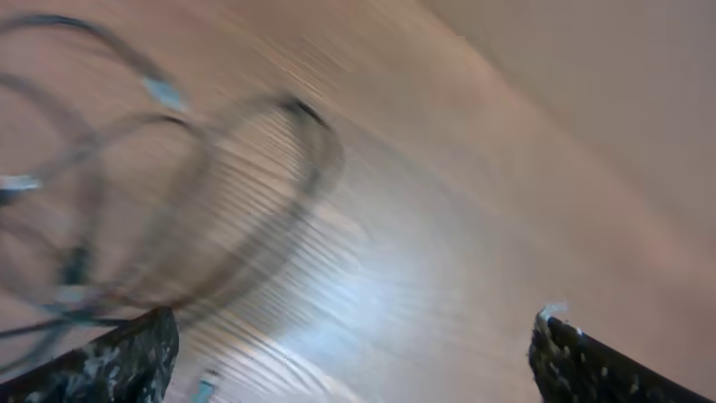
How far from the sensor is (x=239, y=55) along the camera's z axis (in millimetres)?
333

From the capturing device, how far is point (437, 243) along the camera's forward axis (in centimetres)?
35.7

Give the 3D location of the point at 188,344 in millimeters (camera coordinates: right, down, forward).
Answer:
(-131, 109, 278)

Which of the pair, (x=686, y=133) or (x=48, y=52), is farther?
(x=686, y=133)

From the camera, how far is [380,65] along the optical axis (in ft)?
1.24

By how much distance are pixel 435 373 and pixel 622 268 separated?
26.8 cm

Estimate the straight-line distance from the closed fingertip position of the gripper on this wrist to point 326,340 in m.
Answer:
0.23

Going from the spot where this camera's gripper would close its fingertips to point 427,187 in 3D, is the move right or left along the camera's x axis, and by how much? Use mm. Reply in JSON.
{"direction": "right", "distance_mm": 70}

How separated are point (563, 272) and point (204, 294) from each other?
1.194 feet

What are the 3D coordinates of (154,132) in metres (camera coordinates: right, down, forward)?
(-0.169, -0.058, 0.299)

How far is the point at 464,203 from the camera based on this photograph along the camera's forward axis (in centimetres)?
37.5

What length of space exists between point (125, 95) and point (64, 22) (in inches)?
2.99

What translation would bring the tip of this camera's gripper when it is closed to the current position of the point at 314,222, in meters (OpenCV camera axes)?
(-0.038, -0.016, 0.230)

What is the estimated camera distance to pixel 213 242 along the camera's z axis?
0.30m

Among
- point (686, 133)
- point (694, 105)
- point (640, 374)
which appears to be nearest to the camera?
point (640, 374)

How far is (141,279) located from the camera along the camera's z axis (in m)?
0.28

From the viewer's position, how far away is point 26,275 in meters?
0.26

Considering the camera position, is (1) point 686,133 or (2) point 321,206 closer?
(2) point 321,206

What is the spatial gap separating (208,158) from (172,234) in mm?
69

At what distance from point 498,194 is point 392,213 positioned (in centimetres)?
12.6

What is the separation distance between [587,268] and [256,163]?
37.6 cm

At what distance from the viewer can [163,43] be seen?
1.034 feet

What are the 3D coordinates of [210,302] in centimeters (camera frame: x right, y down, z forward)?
(-11.8, 8.0, 28.8)

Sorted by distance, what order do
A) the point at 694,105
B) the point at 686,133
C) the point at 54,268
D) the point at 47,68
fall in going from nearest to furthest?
the point at 54,268 < the point at 47,68 < the point at 694,105 < the point at 686,133

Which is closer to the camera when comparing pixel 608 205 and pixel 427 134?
pixel 427 134

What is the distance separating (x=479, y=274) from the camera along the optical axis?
1.198 ft

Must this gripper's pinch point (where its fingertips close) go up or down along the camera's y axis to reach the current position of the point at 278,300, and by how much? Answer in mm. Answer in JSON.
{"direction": "down", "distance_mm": 48}
